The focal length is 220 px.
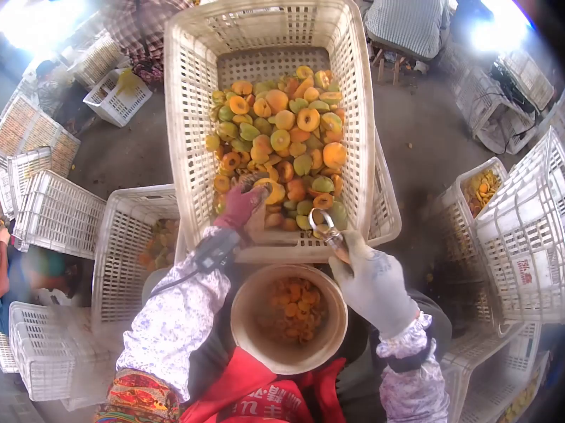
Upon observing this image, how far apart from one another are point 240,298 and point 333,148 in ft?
1.303

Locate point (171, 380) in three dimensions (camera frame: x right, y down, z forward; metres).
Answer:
(-0.118, 0.187, 0.162)

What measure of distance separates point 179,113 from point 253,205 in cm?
22.1

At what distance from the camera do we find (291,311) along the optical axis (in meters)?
0.585

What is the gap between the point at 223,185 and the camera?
533mm

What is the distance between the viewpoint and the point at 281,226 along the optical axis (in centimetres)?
50.9

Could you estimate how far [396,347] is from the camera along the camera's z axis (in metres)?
0.181

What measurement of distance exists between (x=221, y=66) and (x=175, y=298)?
1.955 ft

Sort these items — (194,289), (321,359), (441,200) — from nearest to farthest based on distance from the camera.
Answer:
(194,289) < (321,359) < (441,200)

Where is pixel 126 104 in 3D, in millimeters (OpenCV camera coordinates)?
(-971, -714, 997)

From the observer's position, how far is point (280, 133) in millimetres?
453

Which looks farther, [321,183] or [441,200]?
[441,200]

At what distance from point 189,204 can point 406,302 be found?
1.305 feet

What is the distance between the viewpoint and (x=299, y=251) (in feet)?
1.999

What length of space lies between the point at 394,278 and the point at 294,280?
0.429 meters

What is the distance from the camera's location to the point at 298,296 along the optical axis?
0.603 metres

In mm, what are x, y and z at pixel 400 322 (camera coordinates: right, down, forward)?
(130, 116, 187)

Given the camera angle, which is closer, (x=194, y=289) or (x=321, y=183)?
(x=194, y=289)

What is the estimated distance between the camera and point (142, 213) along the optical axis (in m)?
0.710

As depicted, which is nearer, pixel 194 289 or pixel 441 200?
pixel 194 289

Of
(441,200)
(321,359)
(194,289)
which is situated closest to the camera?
(194,289)

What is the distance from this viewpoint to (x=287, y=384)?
1.013 ft

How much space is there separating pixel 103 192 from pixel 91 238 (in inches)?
15.58
